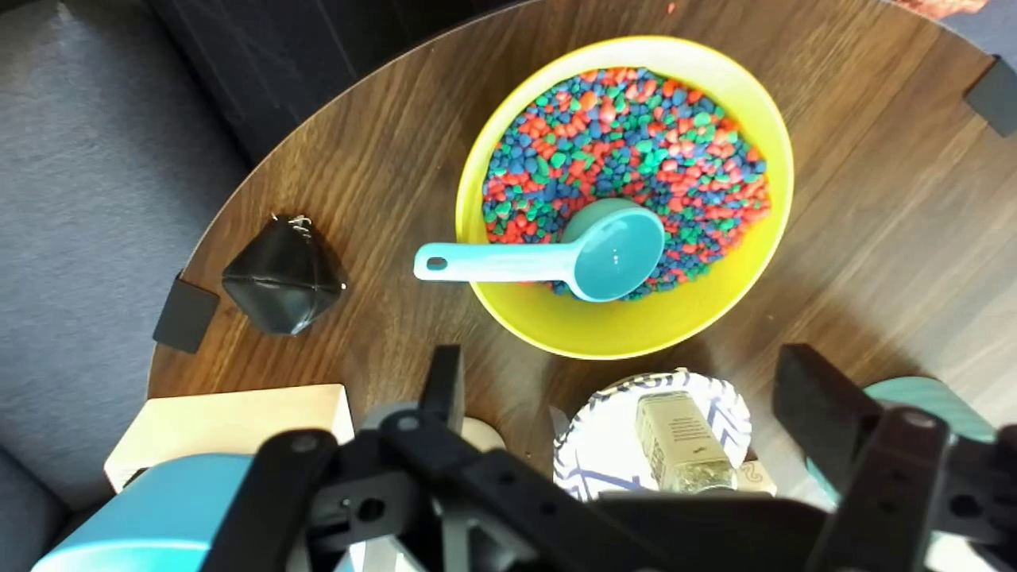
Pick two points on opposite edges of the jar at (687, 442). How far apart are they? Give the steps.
Real span ≈ 4.8 cm
Opposite edges: (648, 462), (711, 431)
Span in the image = √((711 − 648)² + (462 − 431)²) = 70 px
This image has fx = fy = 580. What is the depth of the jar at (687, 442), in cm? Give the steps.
Depth = focal length × real span / span in the image = 580 × 4.8 / 70 = 39.8 cm
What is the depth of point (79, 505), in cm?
133.3
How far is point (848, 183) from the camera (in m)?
0.379
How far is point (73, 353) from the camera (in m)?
1.115
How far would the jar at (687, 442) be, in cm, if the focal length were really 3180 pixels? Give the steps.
Depth = focal length × real span / span in the image = 3180 × 4.8 / 70 = 218.1 cm
